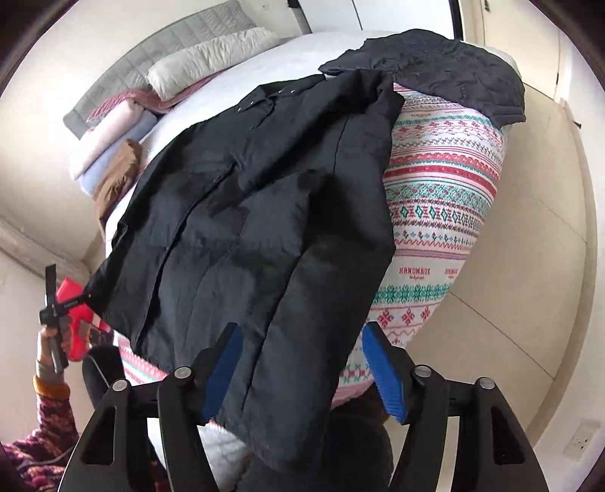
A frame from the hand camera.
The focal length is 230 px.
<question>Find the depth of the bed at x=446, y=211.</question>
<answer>9.5in</answer>
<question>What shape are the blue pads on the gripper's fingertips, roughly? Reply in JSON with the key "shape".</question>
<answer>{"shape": "rectangular"}</answer>
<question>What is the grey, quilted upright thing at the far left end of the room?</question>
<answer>It is the padded headboard of a bed.</answer>
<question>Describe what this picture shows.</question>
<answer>A black coat is spread out on a bed with a colourful patterned cover, with another dark padded item nearby, while a two-fingered gripper with blue pads reaches in from below and a person's hand holds another device at the left.</answer>
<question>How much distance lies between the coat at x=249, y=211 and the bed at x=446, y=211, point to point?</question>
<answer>10.0in</answer>
